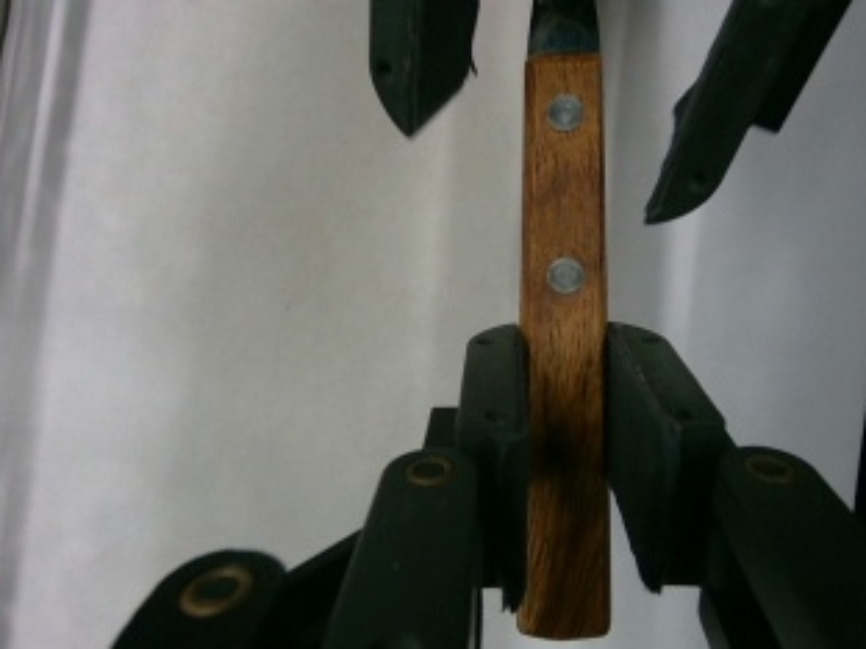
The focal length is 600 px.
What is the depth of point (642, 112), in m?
0.15
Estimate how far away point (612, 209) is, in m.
0.15
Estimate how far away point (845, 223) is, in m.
0.14
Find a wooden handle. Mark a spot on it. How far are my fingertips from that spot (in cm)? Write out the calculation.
Where the fingertips would meet: pixel (564, 373), depth ≈ 11.4 cm
Wooden handle: pixel (564, 611), depth ≈ 8.5 cm
Forward = object depth - fingertip depth = 8.5 - 11.4 = -2.9 cm
Right of the fingertips ≈ -0.2 cm
Down from the fingertips ≈ 3.2 cm
Distance = sqrt(forward^2 + right^2 + down^2) = sqrt((-2.9)^2 + (-0.2)^2 + 3.2^2) = 4.3 cm
